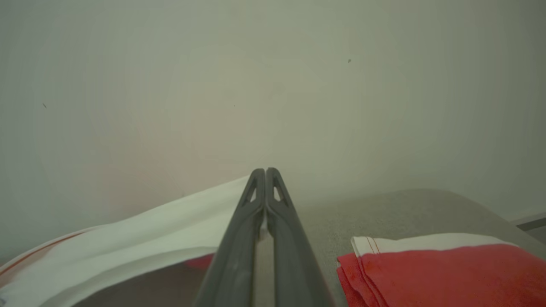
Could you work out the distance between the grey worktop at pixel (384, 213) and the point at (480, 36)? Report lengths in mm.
About 390 mm.

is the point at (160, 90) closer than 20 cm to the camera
No.

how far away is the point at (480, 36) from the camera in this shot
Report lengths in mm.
About 376 mm.

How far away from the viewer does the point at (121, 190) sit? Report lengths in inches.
About 18.1 in.

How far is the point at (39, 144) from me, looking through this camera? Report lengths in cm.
About 41.8 cm.

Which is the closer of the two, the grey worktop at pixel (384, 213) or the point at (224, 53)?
The grey worktop at pixel (384, 213).

